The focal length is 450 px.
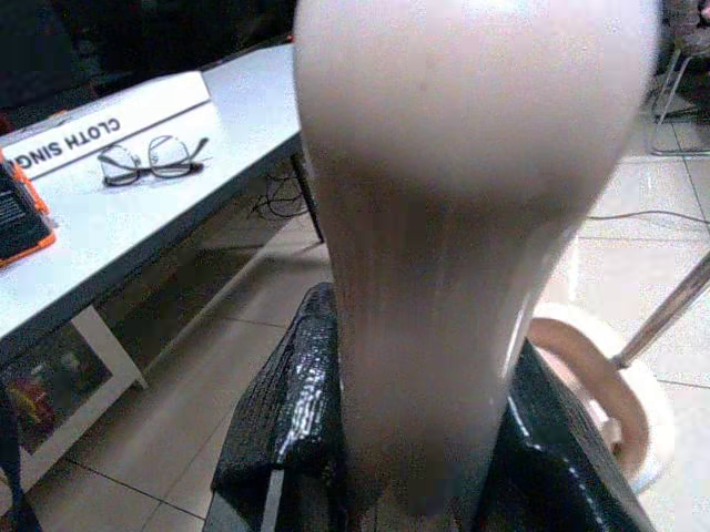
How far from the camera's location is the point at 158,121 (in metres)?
0.763

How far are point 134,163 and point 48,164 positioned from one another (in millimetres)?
205

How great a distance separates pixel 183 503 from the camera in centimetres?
89.4

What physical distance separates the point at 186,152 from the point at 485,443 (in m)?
0.569

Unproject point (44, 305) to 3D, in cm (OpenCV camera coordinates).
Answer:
(-22.1, 2.7, 31.9)

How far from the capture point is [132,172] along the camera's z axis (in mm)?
527

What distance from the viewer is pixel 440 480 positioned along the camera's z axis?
57mm

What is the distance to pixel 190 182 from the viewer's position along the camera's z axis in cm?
46.6

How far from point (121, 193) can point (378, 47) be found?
1.698 feet

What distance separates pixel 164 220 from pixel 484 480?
1.303 feet

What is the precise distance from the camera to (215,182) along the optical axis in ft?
1.471

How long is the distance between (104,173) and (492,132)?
585mm

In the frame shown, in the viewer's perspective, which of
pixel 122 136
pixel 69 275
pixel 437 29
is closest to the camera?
pixel 437 29

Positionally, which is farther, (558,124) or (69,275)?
(69,275)

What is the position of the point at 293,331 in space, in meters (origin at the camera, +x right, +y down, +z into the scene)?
(-0.011, 0.011, 0.077)

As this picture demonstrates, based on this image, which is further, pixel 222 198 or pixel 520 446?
pixel 222 198

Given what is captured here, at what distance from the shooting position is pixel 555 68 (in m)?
0.050

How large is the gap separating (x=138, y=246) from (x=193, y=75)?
1.811 ft

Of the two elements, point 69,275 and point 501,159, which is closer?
point 501,159

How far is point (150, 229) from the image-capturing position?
0.389 m

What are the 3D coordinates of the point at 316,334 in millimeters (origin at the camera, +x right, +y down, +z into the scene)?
(-6, 10, 69)

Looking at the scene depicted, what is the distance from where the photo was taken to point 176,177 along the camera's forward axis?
19.27 inches

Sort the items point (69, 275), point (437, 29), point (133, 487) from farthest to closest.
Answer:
point (133, 487) > point (69, 275) > point (437, 29)
